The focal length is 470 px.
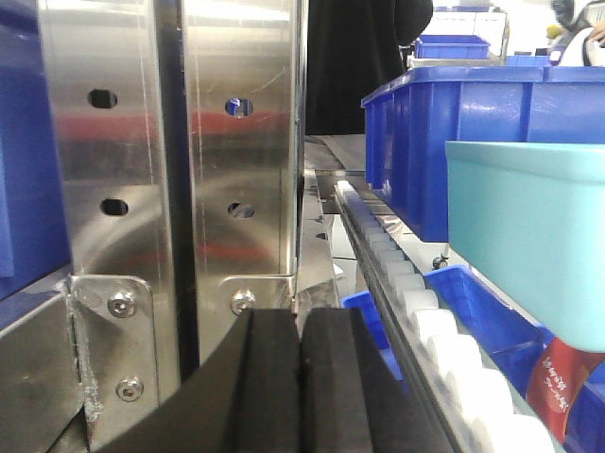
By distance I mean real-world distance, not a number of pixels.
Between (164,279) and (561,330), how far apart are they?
0.688 feet

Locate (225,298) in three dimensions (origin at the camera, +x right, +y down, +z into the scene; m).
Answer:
(-0.035, 0.049, 0.247)

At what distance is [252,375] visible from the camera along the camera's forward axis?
0.089 meters

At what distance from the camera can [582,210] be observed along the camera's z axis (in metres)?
0.235

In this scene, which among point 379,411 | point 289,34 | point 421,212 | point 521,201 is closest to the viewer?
point 379,411

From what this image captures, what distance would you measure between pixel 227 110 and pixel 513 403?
21.1 cm

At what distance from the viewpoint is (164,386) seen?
0.257 m

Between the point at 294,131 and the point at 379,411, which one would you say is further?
the point at 294,131

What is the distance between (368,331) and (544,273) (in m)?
0.206

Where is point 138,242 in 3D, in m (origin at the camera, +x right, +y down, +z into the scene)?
(-0.075, 0.018, 0.231)

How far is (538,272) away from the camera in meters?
0.275

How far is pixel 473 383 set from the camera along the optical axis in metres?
0.261

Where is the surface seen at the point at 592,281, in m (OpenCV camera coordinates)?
(0.150, 0.038, 0.235)

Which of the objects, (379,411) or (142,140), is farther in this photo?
(142,140)

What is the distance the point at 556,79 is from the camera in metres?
0.420

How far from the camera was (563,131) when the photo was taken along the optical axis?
1.426 ft

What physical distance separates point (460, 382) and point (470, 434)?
3.1 centimetres

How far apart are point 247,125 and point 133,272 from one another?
3.70 inches

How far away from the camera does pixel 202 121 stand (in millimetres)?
216

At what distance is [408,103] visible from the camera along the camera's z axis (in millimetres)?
490

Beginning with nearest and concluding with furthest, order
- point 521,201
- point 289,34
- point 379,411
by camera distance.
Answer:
point 379,411 → point 289,34 → point 521,201

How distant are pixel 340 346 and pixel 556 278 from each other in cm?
20.7

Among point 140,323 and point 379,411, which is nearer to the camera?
point 379,411
